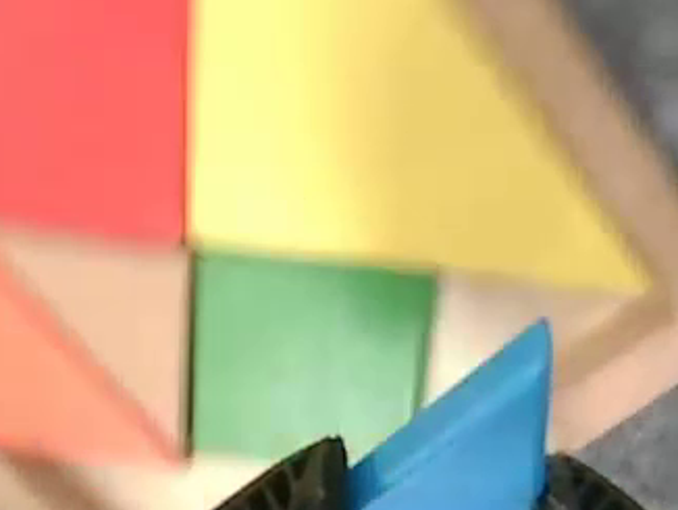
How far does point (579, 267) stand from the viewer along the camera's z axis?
138 mm

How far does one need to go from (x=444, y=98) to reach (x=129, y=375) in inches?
2.76

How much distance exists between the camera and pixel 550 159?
0.13 meters

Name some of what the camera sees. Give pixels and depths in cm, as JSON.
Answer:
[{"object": "green square", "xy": [308, 354], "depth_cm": 15.1}, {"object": "tan triangle", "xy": [105, 302], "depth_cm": 15.7}, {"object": "yellow triangle", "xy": [354, 105], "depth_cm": 13.6}, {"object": "light-blue triangle", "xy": [460, 469], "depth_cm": 10.8}, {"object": "red triangle", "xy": [21, 42], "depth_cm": 14.4}]

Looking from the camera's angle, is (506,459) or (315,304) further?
(315,304)

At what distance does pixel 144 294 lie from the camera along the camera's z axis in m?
0.15

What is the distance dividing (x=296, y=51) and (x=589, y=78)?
0.04m

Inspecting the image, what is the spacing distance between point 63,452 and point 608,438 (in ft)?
0.31

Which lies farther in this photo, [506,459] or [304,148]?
[304,148]

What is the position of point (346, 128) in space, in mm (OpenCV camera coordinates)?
(1, -18, 138)

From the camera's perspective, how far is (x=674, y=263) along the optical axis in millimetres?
135

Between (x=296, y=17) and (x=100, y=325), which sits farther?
(x=100, y=325)

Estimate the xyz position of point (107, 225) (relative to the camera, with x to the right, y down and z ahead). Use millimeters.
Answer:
(-36, -4, 151)

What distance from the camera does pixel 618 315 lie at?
13.9 cm

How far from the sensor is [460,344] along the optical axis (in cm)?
14.8

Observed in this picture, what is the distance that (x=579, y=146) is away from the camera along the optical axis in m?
0.13

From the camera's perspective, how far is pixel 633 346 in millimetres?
140
